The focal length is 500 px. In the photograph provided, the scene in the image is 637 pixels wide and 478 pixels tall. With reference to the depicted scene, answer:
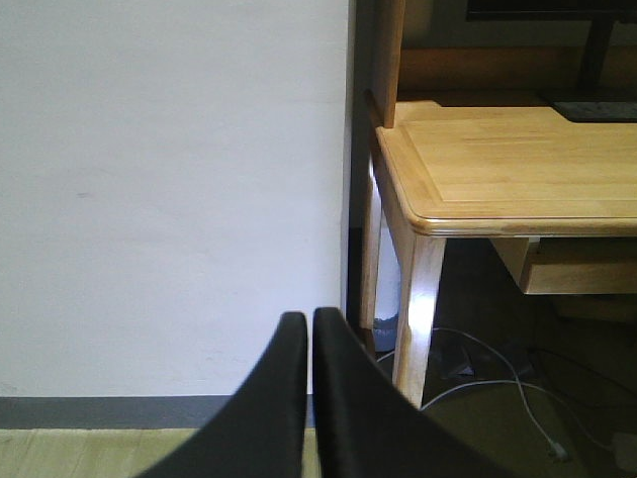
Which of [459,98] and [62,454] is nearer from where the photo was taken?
[459,98]

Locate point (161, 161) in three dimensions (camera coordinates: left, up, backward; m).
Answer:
(0.262, 0.130, -0.829)

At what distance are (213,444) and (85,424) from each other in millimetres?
1266

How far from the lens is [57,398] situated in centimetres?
112.0

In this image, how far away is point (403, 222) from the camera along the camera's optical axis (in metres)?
0.622

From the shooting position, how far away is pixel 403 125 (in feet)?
2.699

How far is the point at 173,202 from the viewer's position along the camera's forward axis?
871 mm

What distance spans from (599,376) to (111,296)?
48.09 inches

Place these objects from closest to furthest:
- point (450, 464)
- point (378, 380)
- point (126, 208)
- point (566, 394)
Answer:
point (450, 464) → point (378, 380) → point (126, 208) → point (566, 394)

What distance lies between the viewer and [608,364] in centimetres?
138.6

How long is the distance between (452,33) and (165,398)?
38.52 inches

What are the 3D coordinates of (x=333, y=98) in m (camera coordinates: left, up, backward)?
(-0.023, 0.221, -0.779)

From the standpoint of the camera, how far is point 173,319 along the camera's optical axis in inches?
39.93

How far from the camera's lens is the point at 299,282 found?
973 mm

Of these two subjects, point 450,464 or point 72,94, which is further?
point 72,94

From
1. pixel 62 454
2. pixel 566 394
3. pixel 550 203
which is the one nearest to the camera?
pixel 550 203

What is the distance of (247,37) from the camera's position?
2.388 feet

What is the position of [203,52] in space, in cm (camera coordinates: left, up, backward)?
(17.1, 27.9, -73.7)

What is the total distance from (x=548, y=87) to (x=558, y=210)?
1.712 feet

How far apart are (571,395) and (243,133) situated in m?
1.067

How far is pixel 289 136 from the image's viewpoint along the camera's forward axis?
0.812 m

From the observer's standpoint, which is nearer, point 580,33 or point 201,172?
point 201,172

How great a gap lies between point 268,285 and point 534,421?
0.749 m
